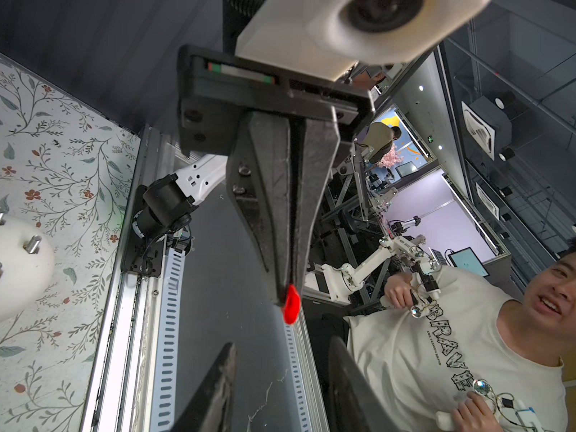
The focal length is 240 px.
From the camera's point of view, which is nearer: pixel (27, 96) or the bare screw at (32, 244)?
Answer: bare screw at (32, 244)
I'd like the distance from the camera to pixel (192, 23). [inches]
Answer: 20.1
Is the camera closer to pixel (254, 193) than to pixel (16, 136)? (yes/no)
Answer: Yes
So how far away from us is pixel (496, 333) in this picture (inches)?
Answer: 27.2
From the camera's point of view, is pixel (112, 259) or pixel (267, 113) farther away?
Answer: pixel (112, 259)
